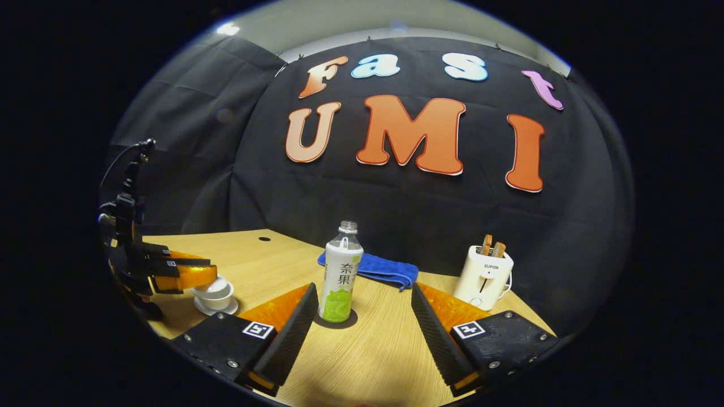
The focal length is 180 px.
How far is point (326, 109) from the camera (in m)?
0.625
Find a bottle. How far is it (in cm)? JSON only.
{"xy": [343, 255], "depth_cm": 23.7}
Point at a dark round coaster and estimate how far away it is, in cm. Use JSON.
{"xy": [340, 325], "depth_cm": 25.3}
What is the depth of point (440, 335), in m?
0.066
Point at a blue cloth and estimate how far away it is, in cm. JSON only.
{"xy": [378, 269], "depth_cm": 48.0}
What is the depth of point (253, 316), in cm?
7.4
